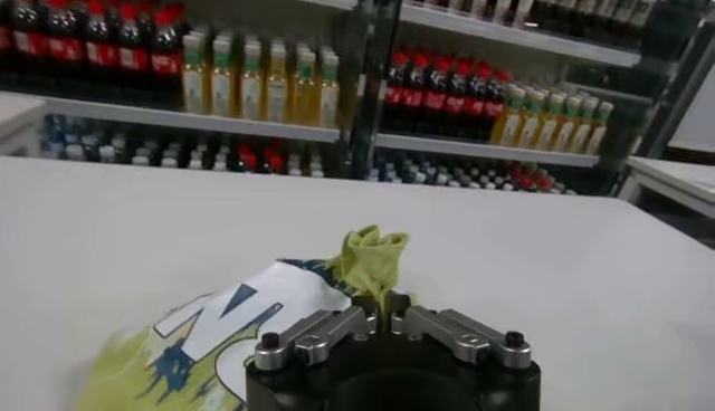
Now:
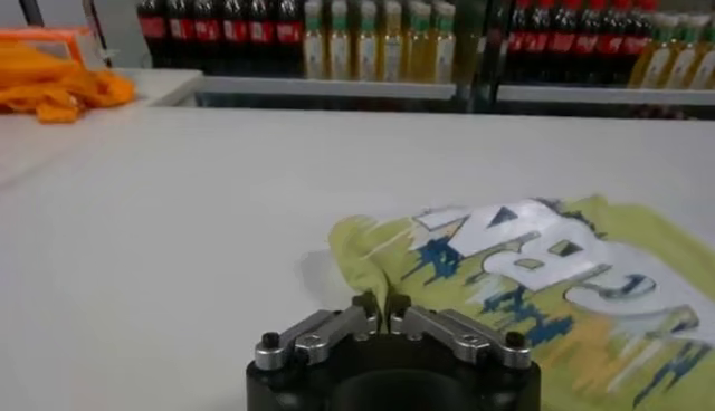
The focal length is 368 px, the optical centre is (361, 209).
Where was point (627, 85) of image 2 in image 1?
[489, 142]
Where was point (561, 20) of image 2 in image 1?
[433, 81]
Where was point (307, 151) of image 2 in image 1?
[132, 221]
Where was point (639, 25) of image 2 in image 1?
[496, 92]
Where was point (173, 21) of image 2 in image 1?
[19, 34]
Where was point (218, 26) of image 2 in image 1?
[79, 46]
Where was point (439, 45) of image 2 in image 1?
[324, 91]
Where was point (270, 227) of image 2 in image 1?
[45, 329]
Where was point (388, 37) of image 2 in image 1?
[272, 79]
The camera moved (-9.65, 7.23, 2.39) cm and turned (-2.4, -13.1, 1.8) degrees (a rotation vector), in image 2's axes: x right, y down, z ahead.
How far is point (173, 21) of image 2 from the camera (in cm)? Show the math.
Same point in image 1: (19, 34)
Lens distortion: small
Without the rotation = (19, 34) rotated by (2.4, 13.1, -1.8) degrees = (141, 53)
Shift in x = 141 − 173 = -32 px
Pixels from centre = 141 − 361 = -220 px
Depth = (focal length × move right − pixels from centre × move ahead) / shift = (368 × (-9.65) − (-220) × 2.39) / (-32) = (-3551.2 − (-525.8)) / (-32) = -3025.4 / (-32) = 94.5 cm
